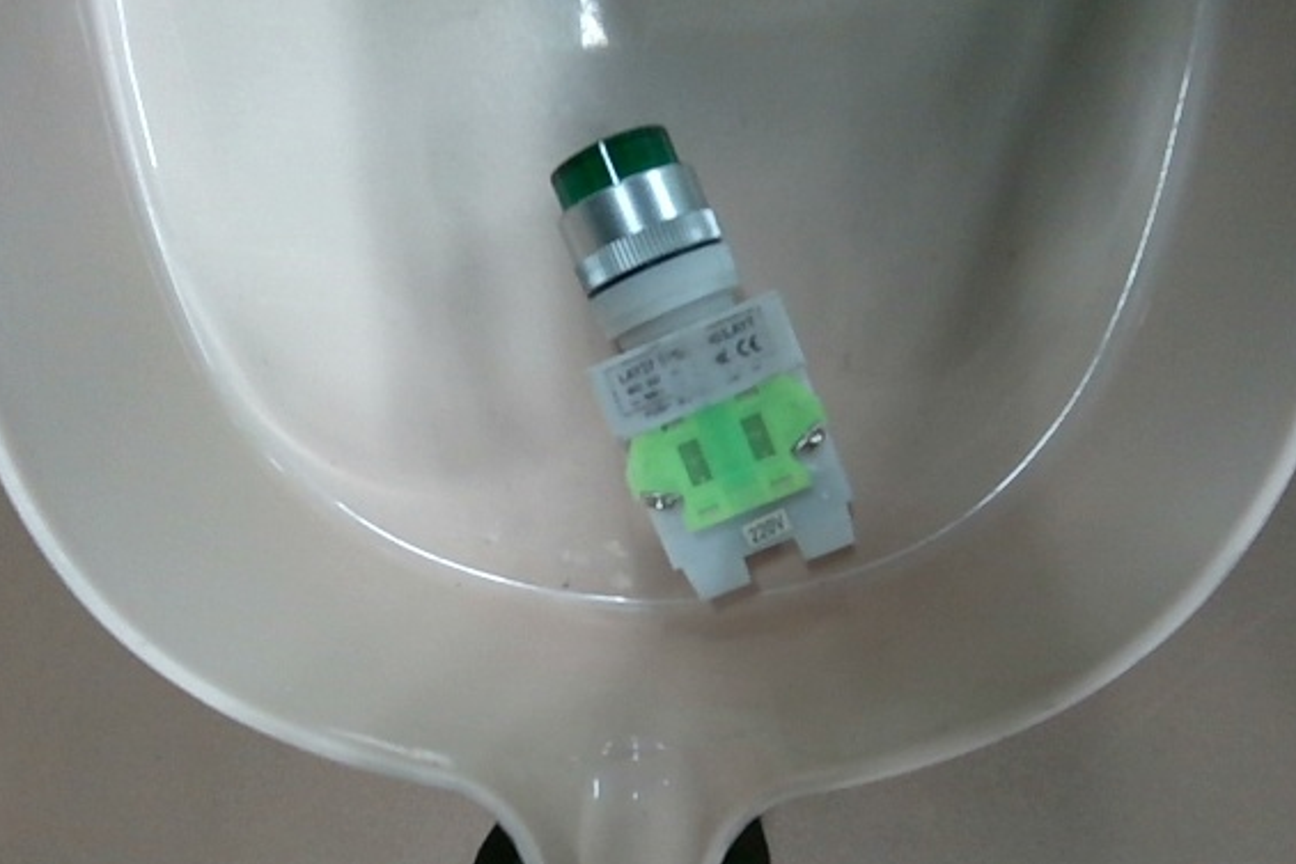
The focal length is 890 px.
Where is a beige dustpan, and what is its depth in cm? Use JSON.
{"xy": [221, 441], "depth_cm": 18.8}
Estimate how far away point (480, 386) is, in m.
0.206
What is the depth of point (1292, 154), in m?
0.161
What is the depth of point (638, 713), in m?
0.175
